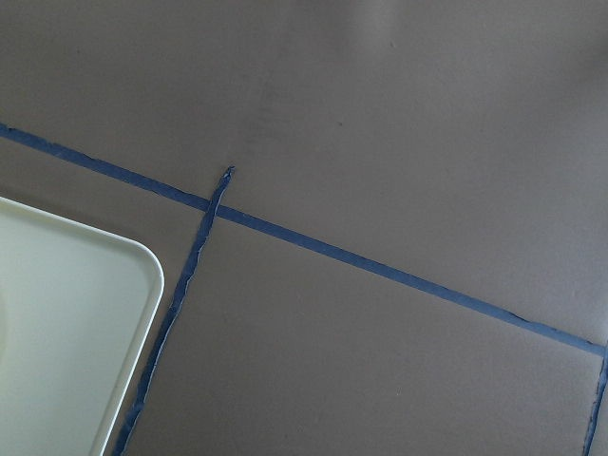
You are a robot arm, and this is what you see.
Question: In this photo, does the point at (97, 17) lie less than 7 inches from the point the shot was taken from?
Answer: Nope.

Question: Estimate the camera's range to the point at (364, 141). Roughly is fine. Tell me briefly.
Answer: It's roughly 16 inches from the lens.

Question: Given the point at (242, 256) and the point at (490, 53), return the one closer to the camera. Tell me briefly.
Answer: Pretty sure it's the point at (242, 256).

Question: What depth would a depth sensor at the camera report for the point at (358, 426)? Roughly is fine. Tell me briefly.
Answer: It's roughly 15 inches from the lens.

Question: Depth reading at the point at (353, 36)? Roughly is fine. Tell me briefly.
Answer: That's 16 inches.

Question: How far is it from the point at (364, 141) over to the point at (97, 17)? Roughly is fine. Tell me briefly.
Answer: That's roughly 10 inches.

